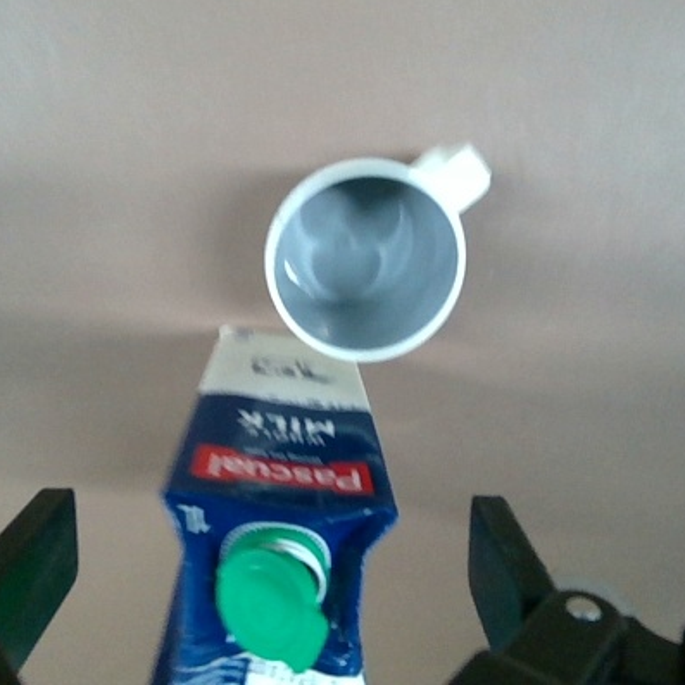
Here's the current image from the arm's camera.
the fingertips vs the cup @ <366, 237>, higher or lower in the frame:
lower
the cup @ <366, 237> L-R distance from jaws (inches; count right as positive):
+1.5
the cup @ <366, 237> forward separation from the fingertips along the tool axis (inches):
8.3
